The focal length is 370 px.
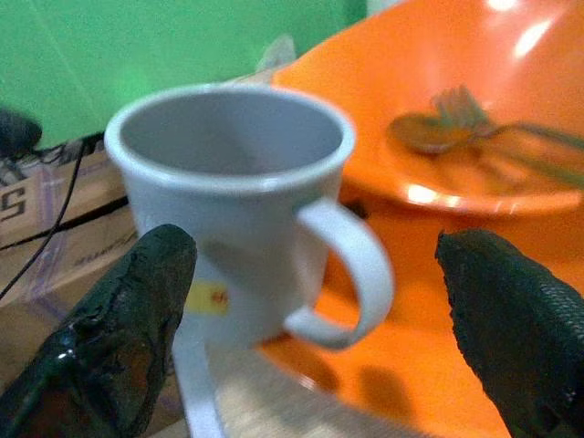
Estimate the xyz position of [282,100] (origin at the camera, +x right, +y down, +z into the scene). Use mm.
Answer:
(-4, -47, 152)

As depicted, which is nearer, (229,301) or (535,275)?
(535,275)

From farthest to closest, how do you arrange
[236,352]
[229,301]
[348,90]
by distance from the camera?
[348,90] → [236,352] → [229,301]

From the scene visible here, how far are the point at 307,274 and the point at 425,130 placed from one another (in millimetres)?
141

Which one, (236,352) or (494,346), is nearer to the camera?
(494,346)

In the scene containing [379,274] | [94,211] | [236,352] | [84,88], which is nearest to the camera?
[379,274]

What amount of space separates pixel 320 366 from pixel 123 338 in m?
0.10

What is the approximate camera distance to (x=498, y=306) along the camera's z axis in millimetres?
74

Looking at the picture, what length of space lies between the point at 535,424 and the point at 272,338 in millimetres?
101

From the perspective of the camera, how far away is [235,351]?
0.16 m

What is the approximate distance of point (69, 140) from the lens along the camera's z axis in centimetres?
35.7

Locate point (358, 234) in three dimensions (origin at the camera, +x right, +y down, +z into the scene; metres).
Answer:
(0.019, 0.005, 0.107)

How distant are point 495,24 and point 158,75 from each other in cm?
27.2

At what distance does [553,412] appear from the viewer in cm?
6.1

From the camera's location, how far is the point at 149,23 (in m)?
0.31

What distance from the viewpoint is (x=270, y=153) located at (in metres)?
0.17

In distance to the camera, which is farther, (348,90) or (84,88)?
(84,88)

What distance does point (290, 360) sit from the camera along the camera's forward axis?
145mm

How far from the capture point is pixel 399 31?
23.6cm

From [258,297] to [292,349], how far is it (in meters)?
0.03

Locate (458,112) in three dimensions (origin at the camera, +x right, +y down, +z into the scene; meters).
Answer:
(0.103, -0.064, 0.228)

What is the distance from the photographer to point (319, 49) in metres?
0.22
